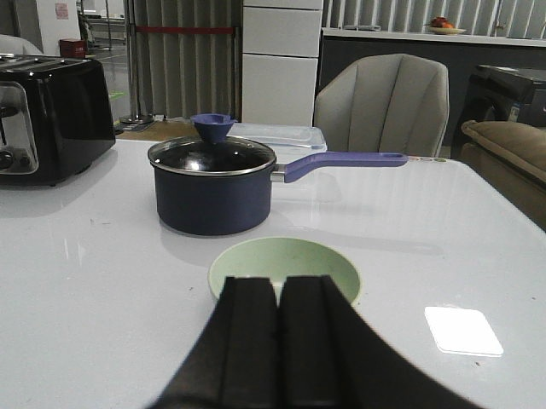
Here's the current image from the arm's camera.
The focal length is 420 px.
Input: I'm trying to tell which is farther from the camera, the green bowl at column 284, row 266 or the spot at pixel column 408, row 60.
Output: The spot at pixel column 408, row 60.
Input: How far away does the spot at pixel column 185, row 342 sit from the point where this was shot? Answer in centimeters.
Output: 37.0cm.
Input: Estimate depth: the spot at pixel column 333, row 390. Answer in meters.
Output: 0.075m.
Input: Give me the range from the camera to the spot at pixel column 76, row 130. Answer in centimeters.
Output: 69.1cm.
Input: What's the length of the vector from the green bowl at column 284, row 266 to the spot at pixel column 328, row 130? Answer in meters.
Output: 1.215m.
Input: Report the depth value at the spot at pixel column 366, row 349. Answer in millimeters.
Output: 81mm.
